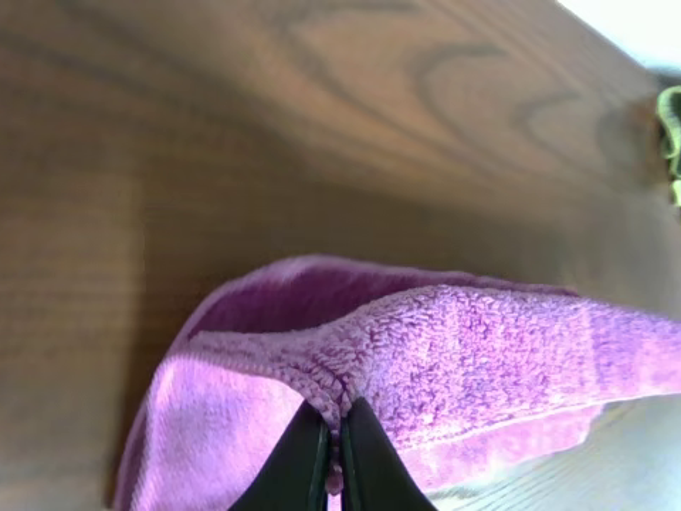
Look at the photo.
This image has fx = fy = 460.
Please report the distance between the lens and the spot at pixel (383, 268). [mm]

Around 226 mm

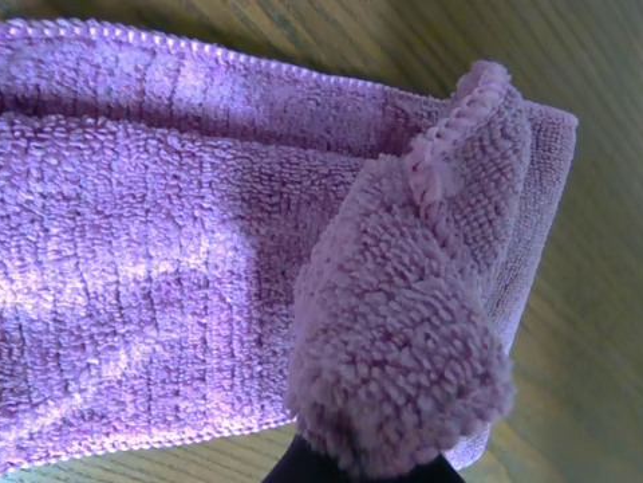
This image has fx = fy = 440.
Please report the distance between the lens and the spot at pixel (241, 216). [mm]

Around 128 mm

